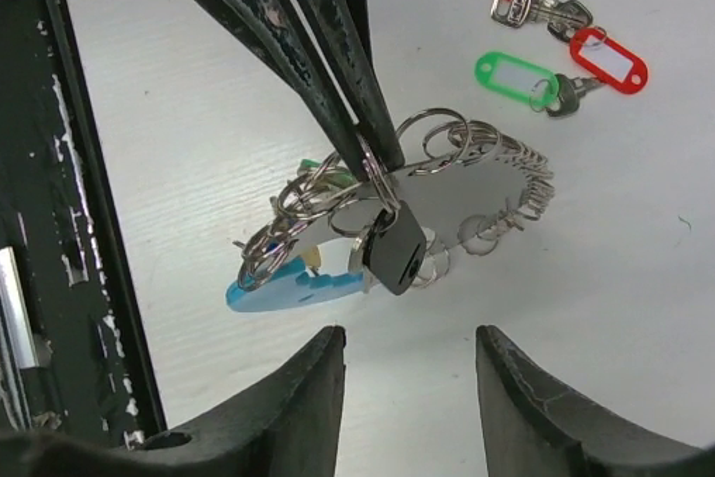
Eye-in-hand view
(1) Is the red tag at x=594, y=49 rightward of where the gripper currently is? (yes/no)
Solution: yes
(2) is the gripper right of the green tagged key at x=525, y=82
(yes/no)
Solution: no
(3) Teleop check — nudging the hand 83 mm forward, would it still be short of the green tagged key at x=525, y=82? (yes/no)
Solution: yes
